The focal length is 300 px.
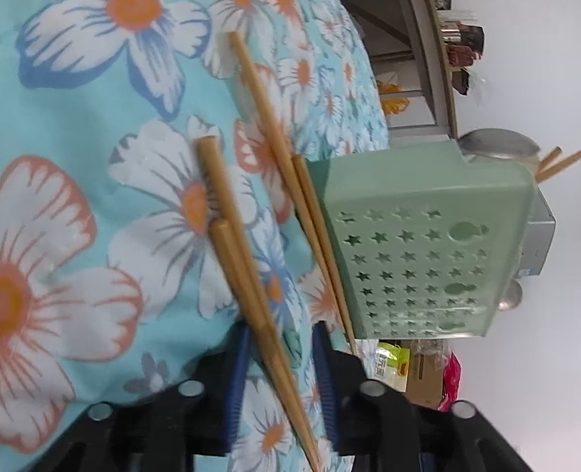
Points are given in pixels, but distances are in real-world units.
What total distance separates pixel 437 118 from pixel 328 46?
2.580 feet

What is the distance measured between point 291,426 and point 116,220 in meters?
0.14

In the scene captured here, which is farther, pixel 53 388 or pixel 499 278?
pixel 499 278

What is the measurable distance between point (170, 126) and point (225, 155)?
28 millimetres

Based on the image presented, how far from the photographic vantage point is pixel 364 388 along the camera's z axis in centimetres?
7.4

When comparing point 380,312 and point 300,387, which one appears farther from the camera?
point 380,312

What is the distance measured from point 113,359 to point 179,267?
32 mm

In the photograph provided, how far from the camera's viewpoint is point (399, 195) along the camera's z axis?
0.487 feet

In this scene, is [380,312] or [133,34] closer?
[133,34]

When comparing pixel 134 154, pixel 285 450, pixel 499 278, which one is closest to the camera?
pixel 134 154

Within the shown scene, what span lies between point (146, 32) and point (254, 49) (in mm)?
55

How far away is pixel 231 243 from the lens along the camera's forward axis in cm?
10.0

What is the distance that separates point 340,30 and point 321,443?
39.8 cm

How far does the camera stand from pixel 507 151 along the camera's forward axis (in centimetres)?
14.0

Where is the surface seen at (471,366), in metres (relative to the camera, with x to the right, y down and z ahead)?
(1.272, 0.872, 1.669)

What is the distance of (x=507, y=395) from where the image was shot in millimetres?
1428

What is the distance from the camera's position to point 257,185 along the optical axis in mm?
122

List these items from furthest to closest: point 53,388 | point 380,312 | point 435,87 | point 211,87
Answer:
1. point 435,87
2. point 380,312
3. point 211,87
4. point 53,388

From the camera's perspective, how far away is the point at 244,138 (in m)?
0.12

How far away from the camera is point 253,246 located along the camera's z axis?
117mm

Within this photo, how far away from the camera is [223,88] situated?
10.3 centimetres

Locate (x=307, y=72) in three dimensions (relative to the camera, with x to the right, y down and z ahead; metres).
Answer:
(0.011, -0.098, 0.161)

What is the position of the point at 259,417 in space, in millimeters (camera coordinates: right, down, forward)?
(-13, 80, 115)
